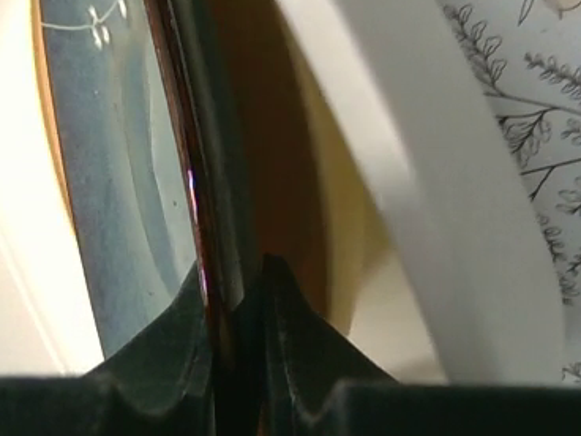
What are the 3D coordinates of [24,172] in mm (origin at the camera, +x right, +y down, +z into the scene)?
(-155, -26, 350)

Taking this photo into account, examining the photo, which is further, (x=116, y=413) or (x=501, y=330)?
(x=501, y=330)

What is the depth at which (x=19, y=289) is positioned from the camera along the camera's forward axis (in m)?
0.38

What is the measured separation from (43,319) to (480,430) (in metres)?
0.38

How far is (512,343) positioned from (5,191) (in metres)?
0.34

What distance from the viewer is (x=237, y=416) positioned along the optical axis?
108 millimetres

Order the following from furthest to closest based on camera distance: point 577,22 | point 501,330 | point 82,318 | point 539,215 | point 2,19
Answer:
point 82,318 → point 2,19 → point 539,215 → point 577,22 → point 501,330

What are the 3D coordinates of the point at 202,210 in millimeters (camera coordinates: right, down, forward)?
(-14, -1, 101)

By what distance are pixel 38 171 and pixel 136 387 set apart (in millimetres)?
295

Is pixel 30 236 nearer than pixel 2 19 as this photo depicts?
No

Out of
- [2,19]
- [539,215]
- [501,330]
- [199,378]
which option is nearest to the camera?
[199,378]

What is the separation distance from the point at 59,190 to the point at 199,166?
0.25 m

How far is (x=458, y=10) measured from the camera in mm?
156

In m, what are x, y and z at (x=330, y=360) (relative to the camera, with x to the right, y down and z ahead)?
(0.005, 0.019, 0.086)

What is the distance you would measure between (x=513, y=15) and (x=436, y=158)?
0.237 feet

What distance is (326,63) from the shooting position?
8.8cm

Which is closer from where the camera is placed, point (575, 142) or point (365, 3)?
point (365, 3)

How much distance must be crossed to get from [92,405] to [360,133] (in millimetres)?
63

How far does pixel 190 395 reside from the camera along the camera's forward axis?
0.07 metres

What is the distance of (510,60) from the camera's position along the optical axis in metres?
0.15

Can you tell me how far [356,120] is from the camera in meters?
0.09

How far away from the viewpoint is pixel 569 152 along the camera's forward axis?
0.493ft

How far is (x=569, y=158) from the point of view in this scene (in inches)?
5.93
